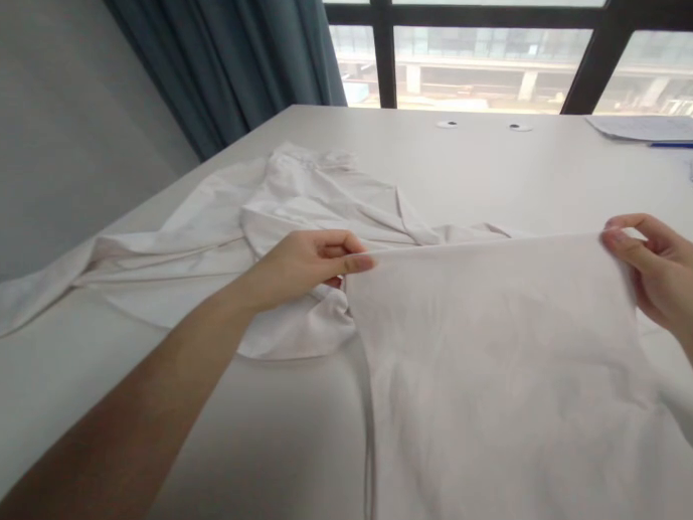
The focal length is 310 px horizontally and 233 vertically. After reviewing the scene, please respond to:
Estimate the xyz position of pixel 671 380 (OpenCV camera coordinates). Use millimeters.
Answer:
(293, 149, 241)

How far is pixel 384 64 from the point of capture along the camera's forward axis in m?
1.128

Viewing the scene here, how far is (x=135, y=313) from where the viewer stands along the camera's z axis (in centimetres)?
42.2

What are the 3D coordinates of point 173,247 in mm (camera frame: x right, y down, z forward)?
(-227, -26, 498)

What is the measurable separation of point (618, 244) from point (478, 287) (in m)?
0.122

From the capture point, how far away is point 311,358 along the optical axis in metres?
0.352

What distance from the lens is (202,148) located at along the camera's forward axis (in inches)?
55.96

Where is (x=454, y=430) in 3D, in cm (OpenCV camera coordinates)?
(8.8, 17.8, 25.4)

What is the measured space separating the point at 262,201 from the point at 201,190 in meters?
0.130

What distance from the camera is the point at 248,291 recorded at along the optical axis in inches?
10.37

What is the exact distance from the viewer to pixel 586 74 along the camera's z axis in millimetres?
899

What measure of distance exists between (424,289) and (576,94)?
1.389 m

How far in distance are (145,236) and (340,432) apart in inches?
16.93

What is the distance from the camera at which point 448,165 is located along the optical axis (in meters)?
0.606

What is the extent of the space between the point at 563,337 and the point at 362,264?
187mm

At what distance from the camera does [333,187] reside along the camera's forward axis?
22.67 inches

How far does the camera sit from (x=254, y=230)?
18.81 inches
